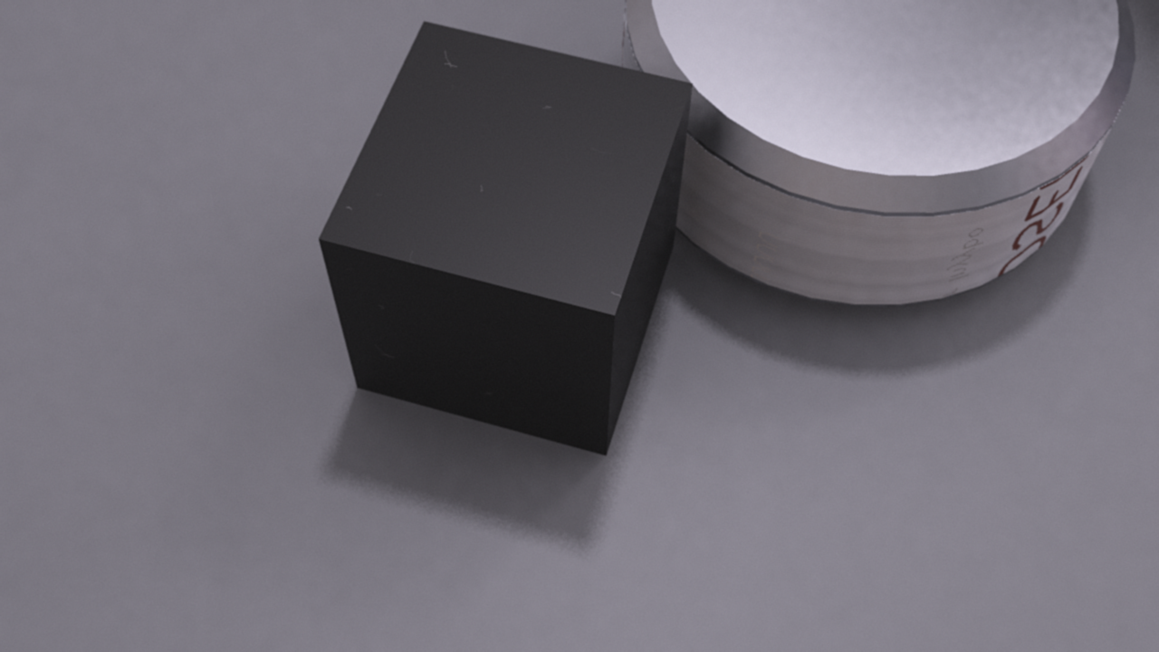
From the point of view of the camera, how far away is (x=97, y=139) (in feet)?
0.848

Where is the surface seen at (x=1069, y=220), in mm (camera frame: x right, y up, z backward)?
(88, 19, -251)

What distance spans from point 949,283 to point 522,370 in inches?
2.95

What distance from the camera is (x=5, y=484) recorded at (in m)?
0.222

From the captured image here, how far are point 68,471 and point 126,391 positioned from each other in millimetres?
16

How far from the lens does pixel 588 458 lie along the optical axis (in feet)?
0.740

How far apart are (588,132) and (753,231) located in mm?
37

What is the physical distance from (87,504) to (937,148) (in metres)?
0.143

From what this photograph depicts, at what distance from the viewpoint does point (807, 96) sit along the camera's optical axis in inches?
8.66

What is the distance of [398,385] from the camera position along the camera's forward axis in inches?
8.91

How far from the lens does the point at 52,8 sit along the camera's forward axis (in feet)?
0.904

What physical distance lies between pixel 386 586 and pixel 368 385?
3.4 cm

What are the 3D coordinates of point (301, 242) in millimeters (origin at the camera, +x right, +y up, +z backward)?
(-49, 15, -247)

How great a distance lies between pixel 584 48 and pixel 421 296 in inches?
3.54

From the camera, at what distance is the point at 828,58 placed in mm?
224

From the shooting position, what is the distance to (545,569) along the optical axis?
0.708ft

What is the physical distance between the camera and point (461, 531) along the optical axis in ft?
0.718

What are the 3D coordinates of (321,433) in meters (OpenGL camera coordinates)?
(-0.042, -0.017, -0.227)
